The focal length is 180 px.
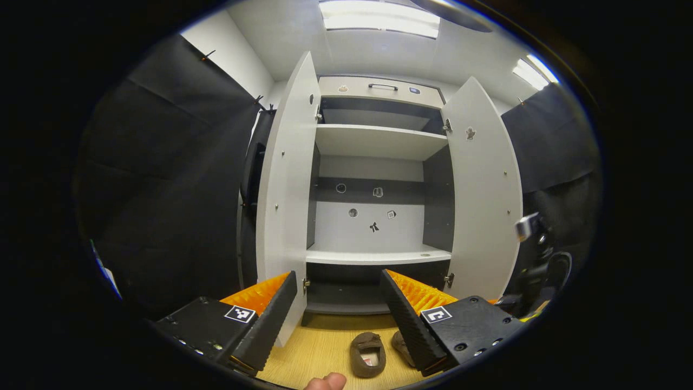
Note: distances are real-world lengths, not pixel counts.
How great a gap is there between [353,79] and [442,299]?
0.777 m

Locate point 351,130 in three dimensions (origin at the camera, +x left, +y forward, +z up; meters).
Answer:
(-0.021, 0.527, 0.245)

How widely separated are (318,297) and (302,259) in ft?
0.746

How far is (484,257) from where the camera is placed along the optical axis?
0.295 metres

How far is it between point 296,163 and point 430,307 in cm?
34.8

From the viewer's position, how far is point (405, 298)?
0.090 m

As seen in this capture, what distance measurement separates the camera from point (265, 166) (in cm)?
20.7

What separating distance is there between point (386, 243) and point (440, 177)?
1.337ft

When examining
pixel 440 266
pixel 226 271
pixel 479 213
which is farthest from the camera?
pixel 226 271

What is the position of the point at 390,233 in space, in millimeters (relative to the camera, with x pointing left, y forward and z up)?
(-210, 759, -190)

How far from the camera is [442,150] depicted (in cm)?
57.0

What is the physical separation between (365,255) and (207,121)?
38.63 inches

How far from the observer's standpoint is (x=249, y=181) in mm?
1006

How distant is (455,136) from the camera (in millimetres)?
453

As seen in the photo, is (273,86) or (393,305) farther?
(273,86)

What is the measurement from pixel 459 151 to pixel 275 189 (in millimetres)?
524

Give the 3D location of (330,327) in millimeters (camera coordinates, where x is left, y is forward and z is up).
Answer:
(49, 429, -504)

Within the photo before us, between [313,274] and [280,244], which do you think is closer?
[280,244]

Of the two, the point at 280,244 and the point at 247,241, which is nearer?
the point at 280,244

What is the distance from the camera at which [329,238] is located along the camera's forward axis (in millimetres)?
755

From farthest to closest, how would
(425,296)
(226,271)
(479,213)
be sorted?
(226,271)
(479,213)
(425,296)

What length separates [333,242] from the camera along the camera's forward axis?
75.3 centimetres

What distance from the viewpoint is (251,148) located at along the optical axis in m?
1.023
